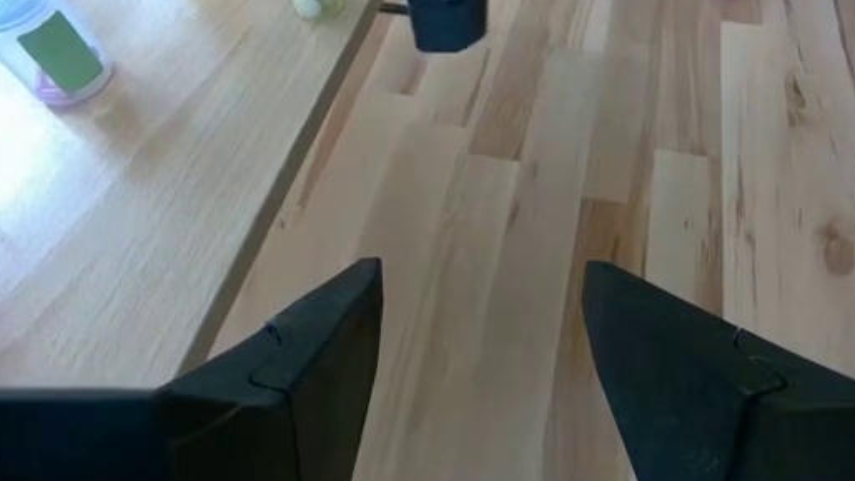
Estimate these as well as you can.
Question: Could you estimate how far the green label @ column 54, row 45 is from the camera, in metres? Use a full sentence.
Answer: In camera coordinates, the green label @ column 54, row 45 has a depth of 0.205 metres.

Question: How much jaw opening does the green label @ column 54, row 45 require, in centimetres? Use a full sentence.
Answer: The physical width of the green label @ column 54, row 45 comes out to 1.9 centimetres.

